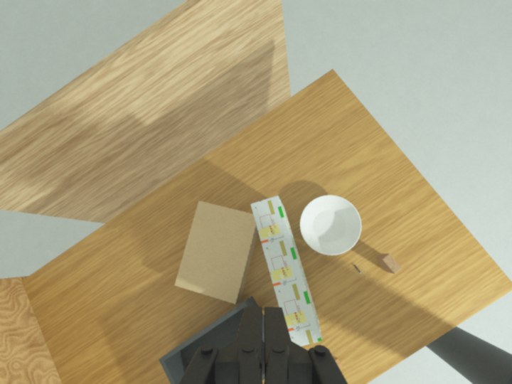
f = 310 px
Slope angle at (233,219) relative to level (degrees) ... 0
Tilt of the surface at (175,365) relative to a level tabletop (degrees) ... 90
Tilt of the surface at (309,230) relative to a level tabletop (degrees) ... 48
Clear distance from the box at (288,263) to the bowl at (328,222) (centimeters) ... 1.8
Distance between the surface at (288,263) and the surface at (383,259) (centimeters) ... 18.0
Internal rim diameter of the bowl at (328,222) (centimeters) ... 10.9
